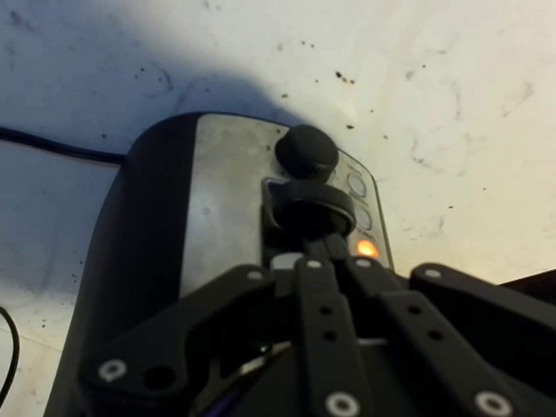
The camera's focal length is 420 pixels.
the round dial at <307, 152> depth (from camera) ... 0.186 m
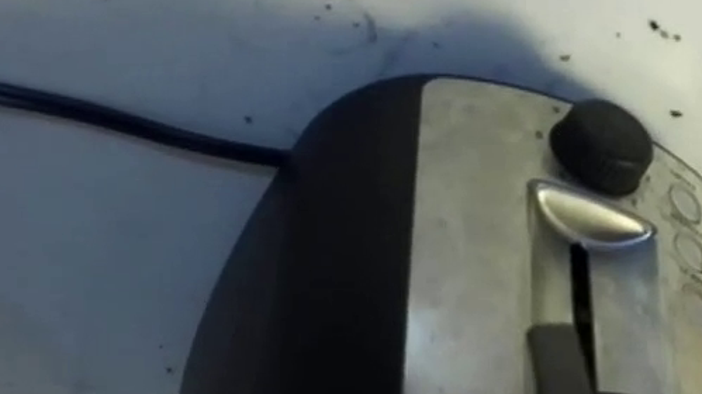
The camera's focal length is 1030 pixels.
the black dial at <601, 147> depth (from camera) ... 0.278 m
